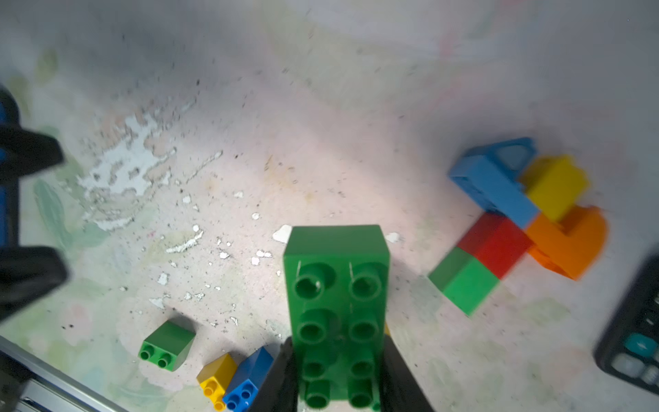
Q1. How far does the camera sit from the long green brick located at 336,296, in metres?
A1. 0.075 m or so.

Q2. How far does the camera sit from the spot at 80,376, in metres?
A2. 0.239 m or so.

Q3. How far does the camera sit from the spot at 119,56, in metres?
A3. 0.199 m or so.

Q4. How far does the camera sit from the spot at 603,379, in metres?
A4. 0.241 m or so.

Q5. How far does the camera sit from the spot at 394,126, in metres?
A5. 0.208 m or so.

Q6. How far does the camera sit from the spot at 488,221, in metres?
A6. 0.204 m or so.

